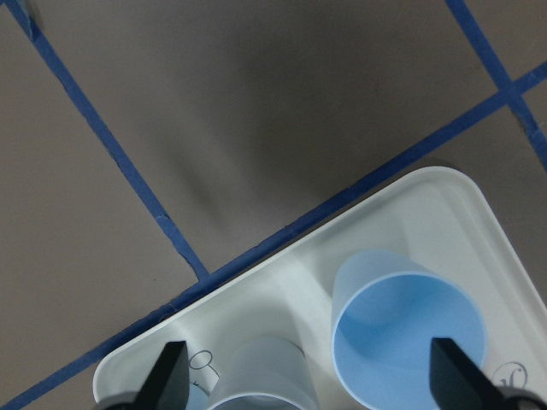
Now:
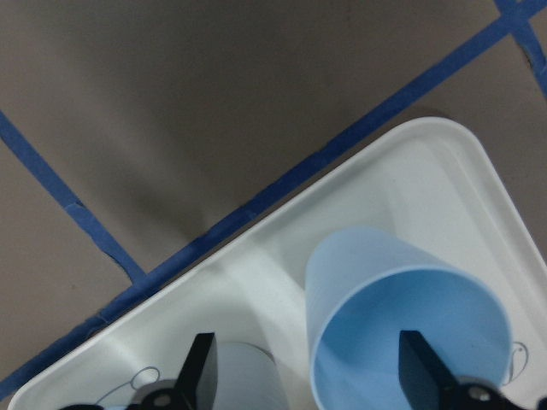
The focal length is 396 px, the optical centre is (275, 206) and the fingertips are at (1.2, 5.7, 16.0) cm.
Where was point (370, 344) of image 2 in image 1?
[381, 343]
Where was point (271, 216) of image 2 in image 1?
[309, 235]
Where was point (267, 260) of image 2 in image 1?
[304, 271]
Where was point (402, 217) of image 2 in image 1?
[415, 244]
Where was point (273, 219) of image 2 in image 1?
[310, 237]
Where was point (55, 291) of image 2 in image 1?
[141, 282]
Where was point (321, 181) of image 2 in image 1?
[351, 210]
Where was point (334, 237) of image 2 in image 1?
[358, 256]
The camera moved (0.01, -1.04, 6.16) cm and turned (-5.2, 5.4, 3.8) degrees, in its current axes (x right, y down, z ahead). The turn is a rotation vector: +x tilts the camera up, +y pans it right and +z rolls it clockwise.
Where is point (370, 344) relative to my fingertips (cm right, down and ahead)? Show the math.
Match in image 1: (381, 343)
Lens distortion: small
Without the rotation = (381, 343) rotated by (5.2, -5.4, -3.8) degrees = (347, 296)
Shift in y = 296 - 344 = -48 px
Pixels from centre = 296 - 206 = 90 px
Depth = (focal length * move down - pixels from centre * move ahead) / shift = (396 * (-1.04) - 90 * 6.16) / (-48) = (-411.84 - 554.4) / (-48) = -966.24 / (-48) = 20.1 cm
Right of the camera = (x - centre x) * depth / focal length = (370 - 275) * 20.1 / 396 = 4.8 cm
Down from the camera = (y - centre y) * depth / focal length = (344 - 206) * 20.1 / 396 = 7.0 cm
From the fingertips = (right, down, depth) - fingertips = (4.8, 7.0, 20.1) - (1.2, 5.7, 16.0) = (3.6, 1.3, 4.1) cm
Would the fingertips close on that exact spot? no
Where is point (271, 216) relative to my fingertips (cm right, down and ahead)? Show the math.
Match in image 1: (309, 235)
Lens distortion: small
Without the rotation = (309, 235) rotated by (5.2, -5.4, -3.8) degrees = (272, 198)
Shift in y = 198 - 216 = -18 px
Pixels from centre = 198 - 206 = -8 px
Depth = (focal length * move down - pixels from centre * move ahead) / shift = (396 * (-1.04) - (-8) * 6.16) / (-18) = (-411.84 - (-49.28)) / (-18) = -362.56 / (-18) = 20.1 cm
Right of the camera = (x - centre x) * depth / focal length = (271 - 275) * 20.1 / 396 = -0.2 cm
Down from the camera = (y - centre y) * depth / focal length = (216 - 206) * 20.1 / 396 = 0.5 cm
From the fingertips = (right, down, depth) - fingertips = (-0.2, 0.5, 20.1) - (1.2, 5.7, 16.0) = (-1.4, -5.2, 4.1) cm
Would the fingertips close on that exact spot? no
